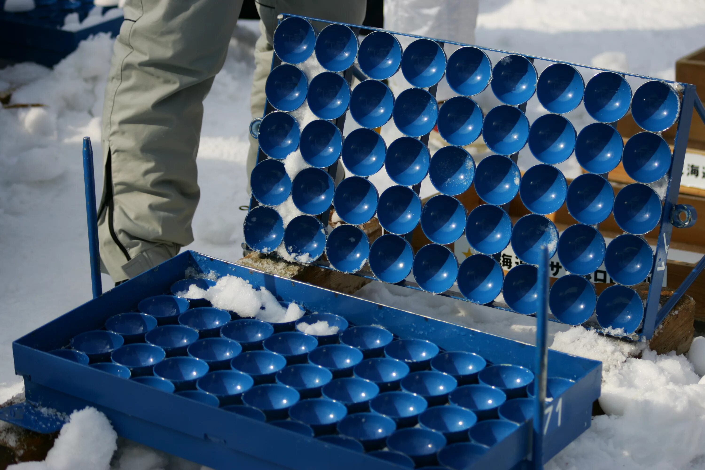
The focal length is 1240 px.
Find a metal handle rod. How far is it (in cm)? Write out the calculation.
Pixel: (92, 216)
Endpoints: (86, 137), (96, 296)
Apparent size = √((96 - 86)² + (296 - 137)²) = 159 px
True size ≈ 22.3 cm
Distance = focal length · true size / apparent size = 1240 · 22.3 / 159 = 173.9 cm
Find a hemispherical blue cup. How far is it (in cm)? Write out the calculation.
Pixel: (319, 414)
Endpoints: (289, 411), (344, 416)
Apparent size = √((344 - 289)² + (416 - 411)²) = 55 px
True size ≈ 6.9 cm
Distance = focal length · true size / apparent size = 1240 · 6.9 / 55 = 155.6 cm
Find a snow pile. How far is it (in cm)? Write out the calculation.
Pixel: (318, 328)
Endpoints: (296, 327), (339, 329)
Apparent size = √((339 - 296)² + (329 - 327)²) = 43 px
True size ≈ 5.9 cm
Distance = focal length · true size / apparent size = 1240 · 5.9 / 43 = 170.1 cm
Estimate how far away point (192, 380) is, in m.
1.581
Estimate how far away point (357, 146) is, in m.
1.878
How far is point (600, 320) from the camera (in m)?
1.747
